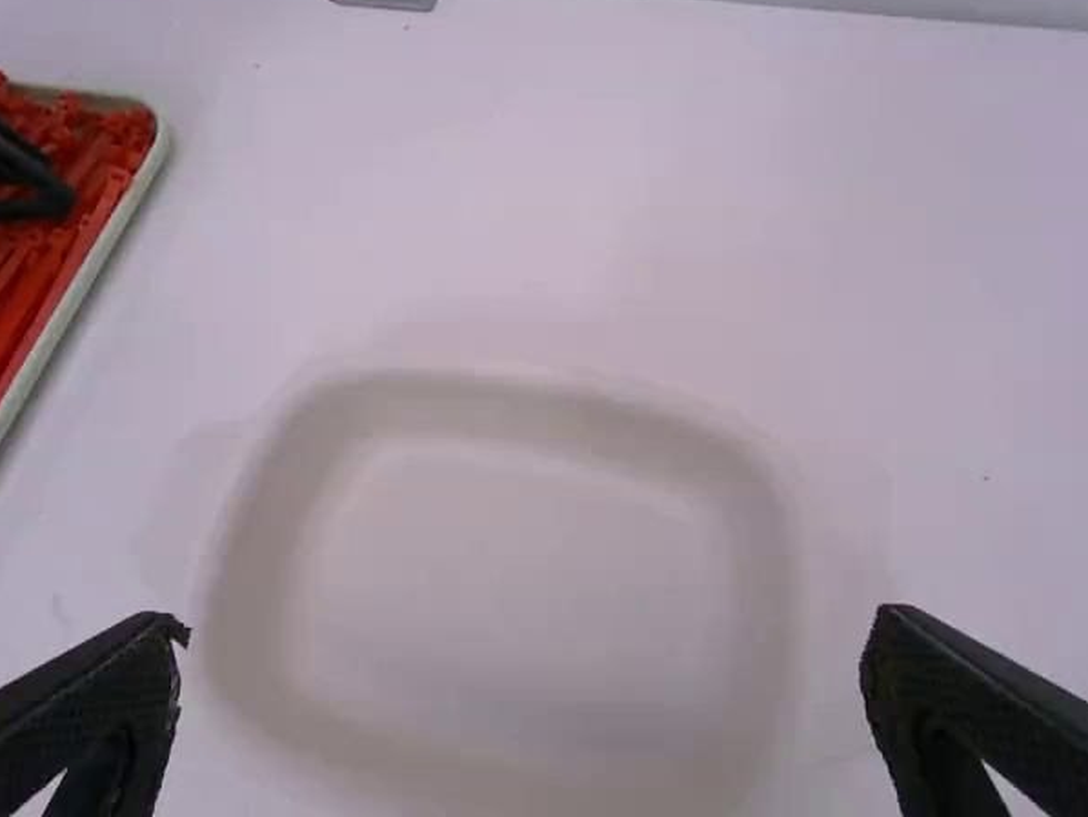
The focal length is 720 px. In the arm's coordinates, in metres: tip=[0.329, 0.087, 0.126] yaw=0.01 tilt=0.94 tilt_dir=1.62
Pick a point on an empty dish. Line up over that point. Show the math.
Empty dish: pixel (519, 564)
Going straight down, the gripper lands at: (557, 716)
Gap right in the picture ≈ -0.011 m
Gap up in the picture ≈ 0.051 m
Picture right, in the arm's axes = (cos(yaw), sin(yaw)) = (cos(0.01), sin(0.01)) = (1.000, 0.010)
Picture up, in the arm's axes = (-sin(yaw), cos(yaw)) = (-0.010, 1.000)
Move = gap right × picture right + gap up × picture up = -0.011 × (1.000, 0.010) + 0.051 × (-0.010, 1.000) = (-0.012, 0.051) m
New position = tip + move = (0.329, 0.087) + (-0.012, 0.051) = (0.317, 0.138) m
Length of the move = √((-0.012)² + 0.051²) = 0.052 m
Already lined up (within 0.02 m)? 0.052 ≥ 0.02, so no
